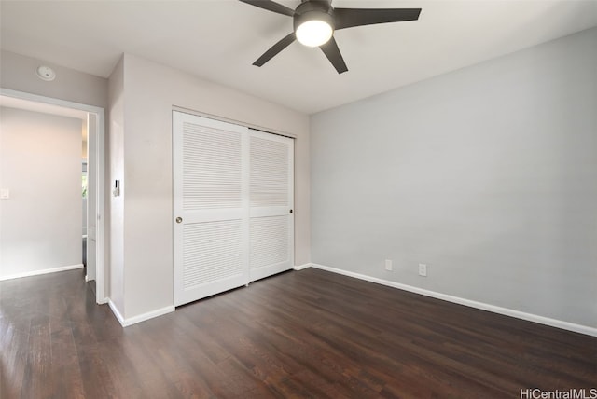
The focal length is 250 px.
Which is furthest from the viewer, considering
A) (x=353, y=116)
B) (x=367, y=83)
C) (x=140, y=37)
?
(x=353, y=116)

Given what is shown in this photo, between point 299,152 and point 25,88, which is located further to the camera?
point 299,152

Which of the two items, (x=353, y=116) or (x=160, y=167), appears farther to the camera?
(x=353, y=116)

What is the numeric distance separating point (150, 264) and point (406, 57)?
324 centimetres

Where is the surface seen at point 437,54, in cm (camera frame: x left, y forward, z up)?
(-135, 246, 140)

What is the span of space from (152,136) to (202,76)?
0.91m

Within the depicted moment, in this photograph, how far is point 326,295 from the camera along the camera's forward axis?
9.99 feet

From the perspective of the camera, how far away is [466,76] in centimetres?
270

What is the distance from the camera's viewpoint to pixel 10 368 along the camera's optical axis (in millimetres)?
1740

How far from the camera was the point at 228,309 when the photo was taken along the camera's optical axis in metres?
2.68

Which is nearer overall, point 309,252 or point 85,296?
point 85,296

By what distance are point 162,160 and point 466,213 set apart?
10.6 feet

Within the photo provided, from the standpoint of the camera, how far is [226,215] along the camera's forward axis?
316cm

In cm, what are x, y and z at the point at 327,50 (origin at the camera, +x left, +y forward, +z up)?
(-23, 195, 114)

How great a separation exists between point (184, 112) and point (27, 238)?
3327 mm

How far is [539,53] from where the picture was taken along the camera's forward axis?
2.33m

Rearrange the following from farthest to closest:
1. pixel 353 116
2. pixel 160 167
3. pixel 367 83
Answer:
1. pixel 353 116
2. pixel 367 83
3. pixel 160 167

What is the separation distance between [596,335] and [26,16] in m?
5.13

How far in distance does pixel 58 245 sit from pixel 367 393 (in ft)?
16.1

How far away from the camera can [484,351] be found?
6.31 feet

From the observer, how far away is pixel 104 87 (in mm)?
2842

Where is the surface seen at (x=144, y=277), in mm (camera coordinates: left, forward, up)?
(1497, 2467, -755)

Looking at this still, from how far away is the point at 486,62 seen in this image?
2.59 m
